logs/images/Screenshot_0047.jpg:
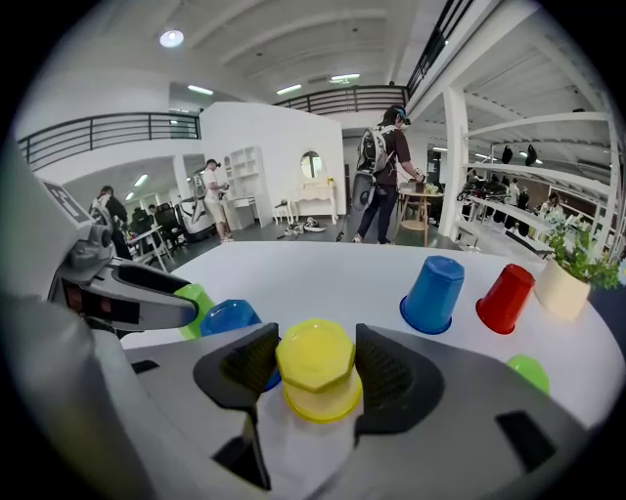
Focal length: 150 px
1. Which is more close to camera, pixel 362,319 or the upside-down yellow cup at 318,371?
the upside-down yellow cup at 318,371
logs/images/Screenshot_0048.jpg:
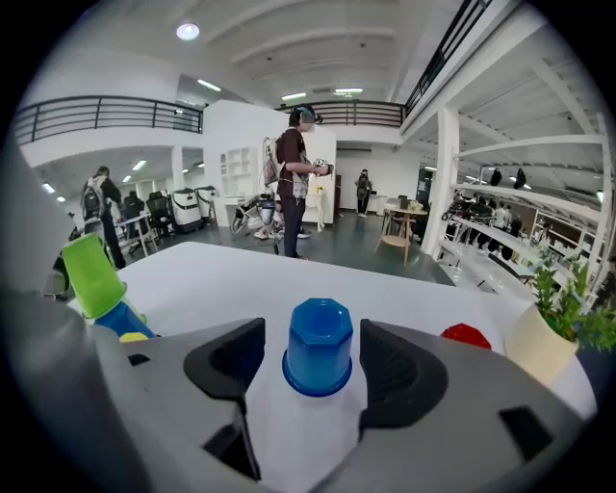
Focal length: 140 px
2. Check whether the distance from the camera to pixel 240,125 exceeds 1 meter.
yes
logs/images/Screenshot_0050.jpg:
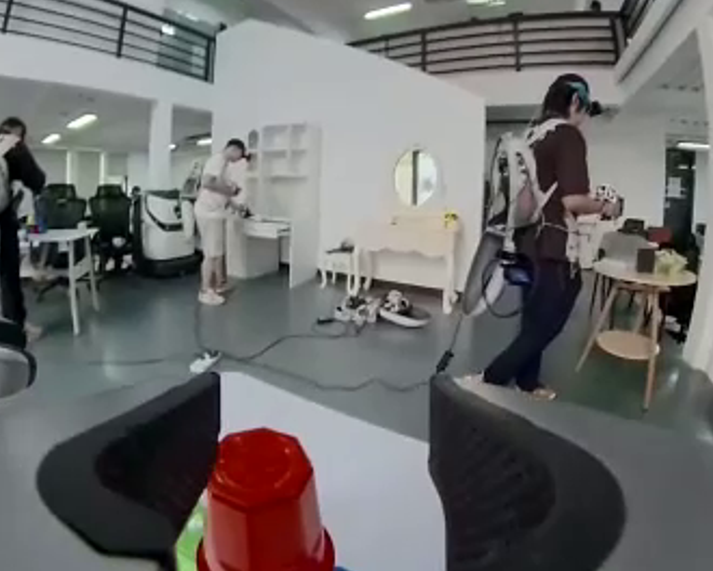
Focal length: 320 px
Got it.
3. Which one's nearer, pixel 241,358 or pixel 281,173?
pixel 241,358
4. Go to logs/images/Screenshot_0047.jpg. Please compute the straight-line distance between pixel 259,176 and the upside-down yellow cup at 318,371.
approx. 4.04 meters
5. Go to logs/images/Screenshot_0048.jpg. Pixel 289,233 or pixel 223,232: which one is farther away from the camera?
pixel 223,232
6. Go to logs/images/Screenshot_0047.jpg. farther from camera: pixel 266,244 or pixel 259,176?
pixel 259,176
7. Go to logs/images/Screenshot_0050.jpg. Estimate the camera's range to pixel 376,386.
approx. 2.02 meters
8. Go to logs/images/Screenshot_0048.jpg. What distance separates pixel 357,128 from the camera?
approx. 3.58 meters
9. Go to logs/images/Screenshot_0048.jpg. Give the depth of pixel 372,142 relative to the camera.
approx. 3.67 meters
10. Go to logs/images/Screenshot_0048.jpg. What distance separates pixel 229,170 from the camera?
approx. 3.38 meters
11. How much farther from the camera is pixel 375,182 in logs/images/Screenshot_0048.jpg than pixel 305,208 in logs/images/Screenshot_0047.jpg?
1.26 meters
